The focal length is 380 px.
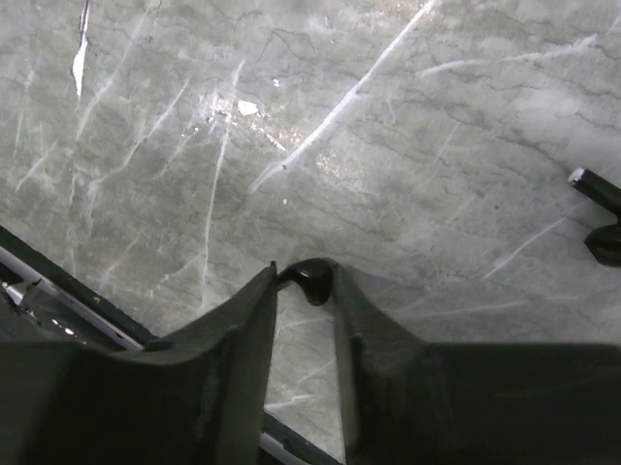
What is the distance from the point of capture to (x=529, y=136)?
113mm

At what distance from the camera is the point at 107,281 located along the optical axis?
0.208 meters

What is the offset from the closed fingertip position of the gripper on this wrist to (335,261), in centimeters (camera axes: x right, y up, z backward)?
(1.2, 0.6, -0.1)

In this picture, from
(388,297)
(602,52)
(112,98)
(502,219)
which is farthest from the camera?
(112,98)

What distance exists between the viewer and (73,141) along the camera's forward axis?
185 mm

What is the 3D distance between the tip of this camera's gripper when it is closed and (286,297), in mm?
21

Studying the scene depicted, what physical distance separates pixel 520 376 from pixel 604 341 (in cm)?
12.0

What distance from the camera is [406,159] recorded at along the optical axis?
129 mm

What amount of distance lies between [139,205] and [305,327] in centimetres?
9.8

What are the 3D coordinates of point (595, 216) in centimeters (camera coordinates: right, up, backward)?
(8.3, 0.4, -11.3)

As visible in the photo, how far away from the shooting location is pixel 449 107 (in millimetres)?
119

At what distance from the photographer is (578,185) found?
0.110 meters

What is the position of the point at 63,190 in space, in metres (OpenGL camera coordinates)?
(-0.134, 0.021, -0.198)

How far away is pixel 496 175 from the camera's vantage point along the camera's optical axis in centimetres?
12.0

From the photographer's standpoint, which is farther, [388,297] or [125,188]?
[125,188]

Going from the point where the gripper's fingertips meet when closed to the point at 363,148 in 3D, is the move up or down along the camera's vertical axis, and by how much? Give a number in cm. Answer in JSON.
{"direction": "up", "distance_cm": 4.7}

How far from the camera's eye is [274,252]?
16.0 cm

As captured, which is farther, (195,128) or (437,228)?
(195,128)

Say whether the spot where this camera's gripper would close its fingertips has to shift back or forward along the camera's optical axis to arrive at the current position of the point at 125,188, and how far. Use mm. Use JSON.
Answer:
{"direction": "forward", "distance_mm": 32}

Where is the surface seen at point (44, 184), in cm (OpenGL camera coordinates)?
(-14.7, 2.5, -20.3)

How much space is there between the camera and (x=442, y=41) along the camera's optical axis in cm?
11.4

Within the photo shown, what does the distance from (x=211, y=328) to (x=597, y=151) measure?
0.116 metres

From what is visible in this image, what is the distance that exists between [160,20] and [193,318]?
0.437 ft

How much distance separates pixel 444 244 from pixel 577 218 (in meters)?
0.040

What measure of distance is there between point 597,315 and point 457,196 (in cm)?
5.8

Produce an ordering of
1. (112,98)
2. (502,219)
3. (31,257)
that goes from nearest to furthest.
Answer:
(502,219) → (112,98) → (31,257)

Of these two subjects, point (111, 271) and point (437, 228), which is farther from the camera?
point (111, 271)
